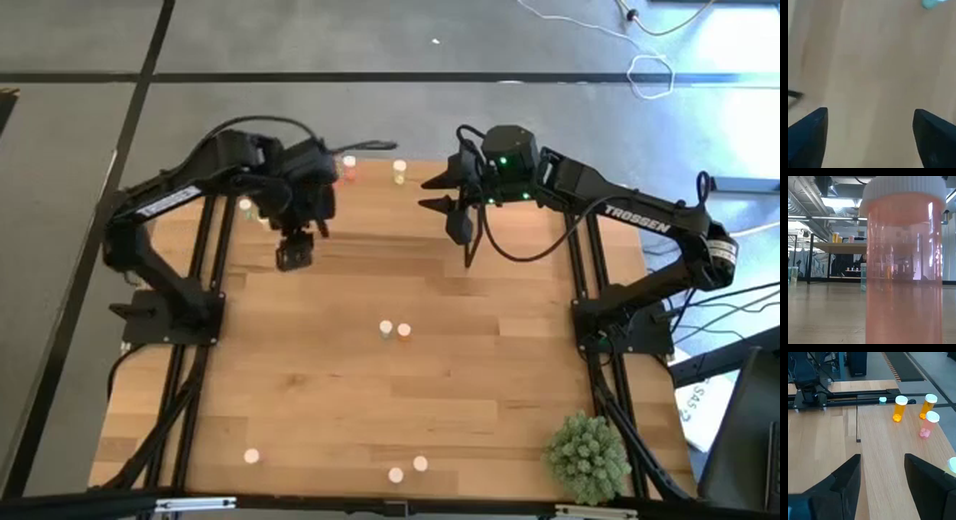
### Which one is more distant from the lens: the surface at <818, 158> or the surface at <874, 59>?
The surface at <874, 59>.

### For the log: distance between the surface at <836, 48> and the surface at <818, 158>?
310 millimetres.

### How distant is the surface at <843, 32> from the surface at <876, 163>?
251 millimetres.

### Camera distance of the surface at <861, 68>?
387 millimetres.

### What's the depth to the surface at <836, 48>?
378 millimetres.

